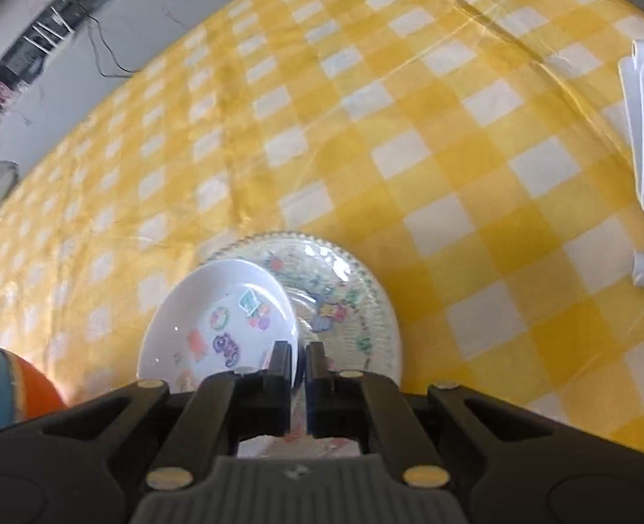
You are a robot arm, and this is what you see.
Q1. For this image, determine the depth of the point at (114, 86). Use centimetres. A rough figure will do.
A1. 159

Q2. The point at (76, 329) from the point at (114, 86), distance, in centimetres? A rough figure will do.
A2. 163

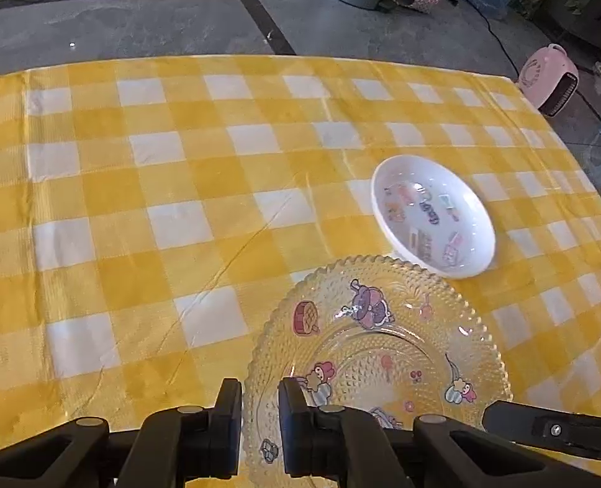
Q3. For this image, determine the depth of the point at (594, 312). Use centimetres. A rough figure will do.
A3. 34

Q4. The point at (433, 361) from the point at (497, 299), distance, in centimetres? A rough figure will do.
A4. 12

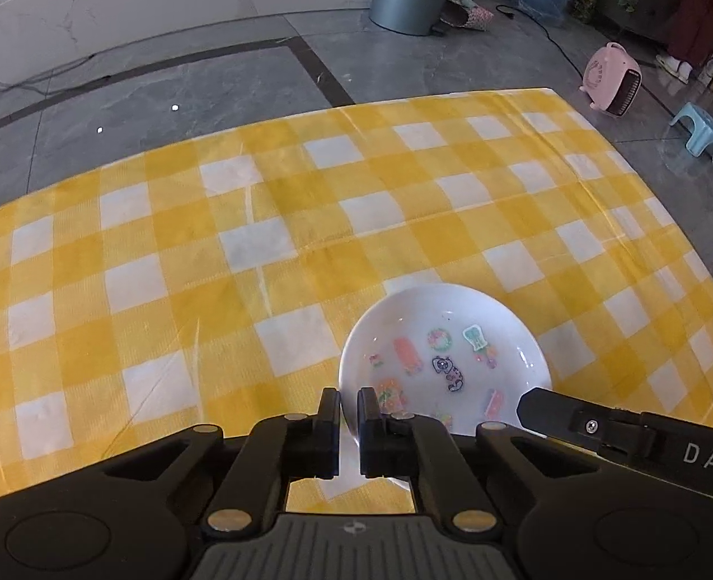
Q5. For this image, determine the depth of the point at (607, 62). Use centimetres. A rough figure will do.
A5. 109

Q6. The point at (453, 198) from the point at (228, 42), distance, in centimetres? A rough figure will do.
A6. 115

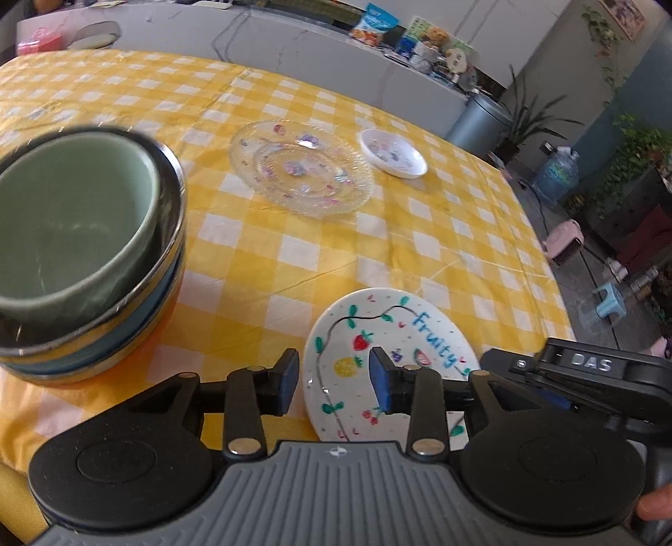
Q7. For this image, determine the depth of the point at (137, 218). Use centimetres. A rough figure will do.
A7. 12

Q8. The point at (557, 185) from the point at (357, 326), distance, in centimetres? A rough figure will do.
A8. 238

